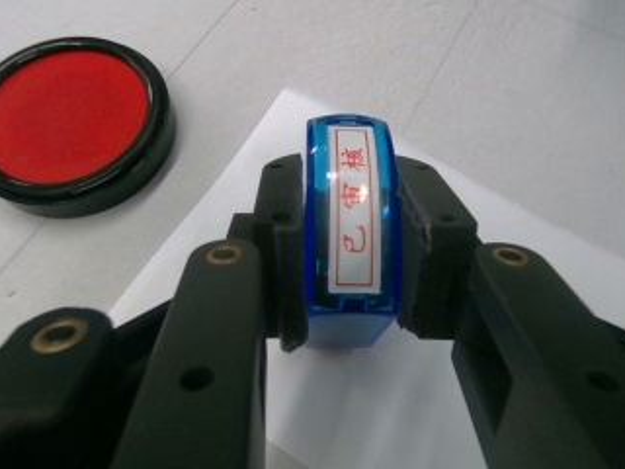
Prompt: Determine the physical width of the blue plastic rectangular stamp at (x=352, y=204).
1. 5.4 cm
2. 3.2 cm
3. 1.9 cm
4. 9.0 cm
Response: 3

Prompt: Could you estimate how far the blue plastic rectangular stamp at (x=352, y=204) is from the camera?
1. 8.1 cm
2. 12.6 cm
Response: 1

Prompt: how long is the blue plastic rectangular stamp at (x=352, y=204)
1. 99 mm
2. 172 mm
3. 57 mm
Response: 3

